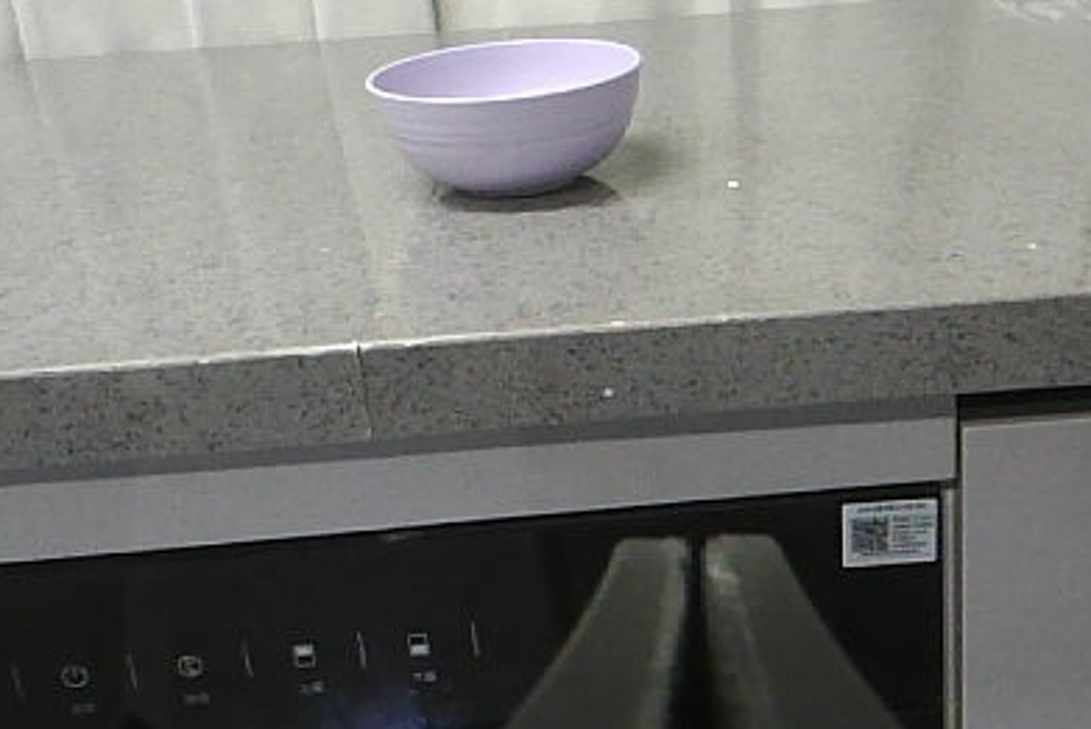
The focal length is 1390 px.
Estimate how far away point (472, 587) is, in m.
0.573
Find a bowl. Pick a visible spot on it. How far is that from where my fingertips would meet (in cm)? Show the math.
Where the fingertips would meet: pixel (698, 642), depth: about 12.0 cm
Bowl: pixel (506, 115), depth: about 61.8 cm
Ahead = object depth - fingertip depth = 61.8 - 12.0 = 49.8 cm
Right of the fingertips: about -8.5 cm
Down from the fingertips: about -11.0 cm
Total distance = sqrt(ahead^2 + right^2 + down^2) = sqrt(49.8^2 + (-8.5)^2 + (-11.0)^2) = 51.7 cm
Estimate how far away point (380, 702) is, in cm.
59.2
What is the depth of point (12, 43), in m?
1.108
